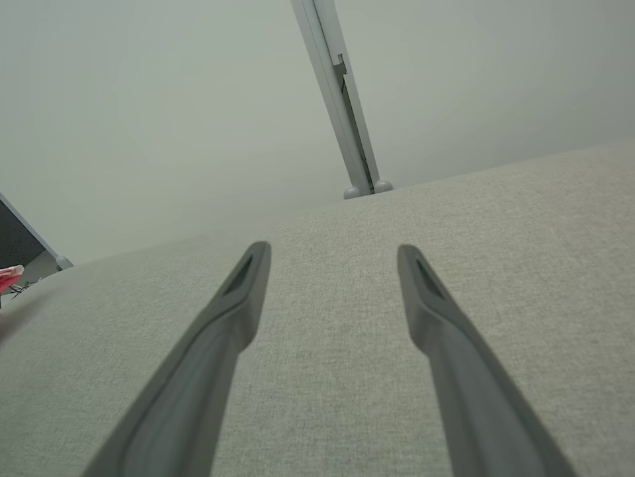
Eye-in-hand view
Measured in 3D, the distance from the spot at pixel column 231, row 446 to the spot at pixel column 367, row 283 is 144 mm.
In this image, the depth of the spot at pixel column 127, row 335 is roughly 322 mm.
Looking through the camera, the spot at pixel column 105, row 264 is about 539 mm away.
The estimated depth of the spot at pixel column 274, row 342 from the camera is 245 mm.
